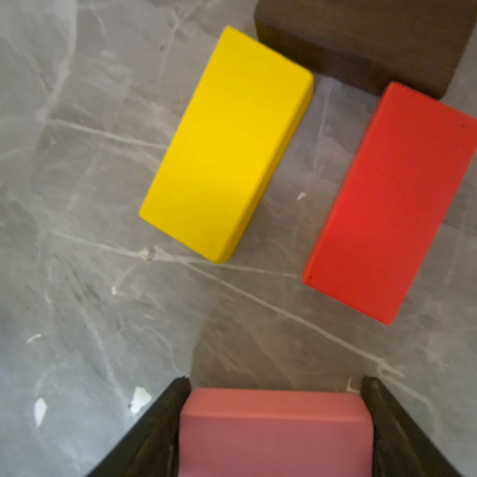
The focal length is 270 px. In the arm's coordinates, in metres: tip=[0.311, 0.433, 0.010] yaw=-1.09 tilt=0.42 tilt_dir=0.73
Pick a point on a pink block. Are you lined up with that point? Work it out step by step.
Pink block: pixel (274, 434)
Going straight down, the gripper lands at: (271, 393)
Gap right in the picture ≈ 0.004 m
Gap up in the picture ≈ 0.003 m
Picture right, in the arm's axes = (cos(yaw), sin(yaw)) = (cos(-1.09), sin(-1.09)) = (0.462, -0.887)
Picture up, in the arm's axes = (-sin(yaw), cos(yaw)) = (0.887, 0.462)
Move = gap right · picture right + gap up · picture up = 0.004 · (0.462, -0.887) + 0.003 · (0.887, 0.462) = (0.005, -0.002) m
New position = tip + move = (0.311, 0.433) + (0.005, -0.002) = (0.316, 0.431) m
Distance to move = √(0.005² + (-0.002)²) = 0.005 m
Lined up (within 0.02 m)? 0.005 < 0.02, so yes
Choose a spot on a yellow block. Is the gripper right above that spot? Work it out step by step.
Yellow block: pixel (227, 144)
Going straight down, the gripper lands at: (271, 393)
Gap right in the picture ≈ -0.010 m
Gap up in the picture ≈ 0.075 m
Picture right, in the arm's axes = (cos(yaw), sin(yaw)) = (cos(-1.09), sin(-1.09)) = (0.462, -0.887)
Picture up, in the arm's axes = (-sin(yaw), cos(yaw)) = (0.887, 0.462)
Move = gap right · picture right + gap up · picture up = -0.010 · (0.462, -0.887) + 0.075 · (0.887, 0.462) = (0.062, 0.044) m
New position = tip + move = (0.311, 0.433) + (0.062, 0.044) = (0.373, 0.477) m
Distance to move = √(0.062² + 0.044²) = 0.076 m
Lined up (within 0.02 m)? 0.076 ≥ 0.02, so no
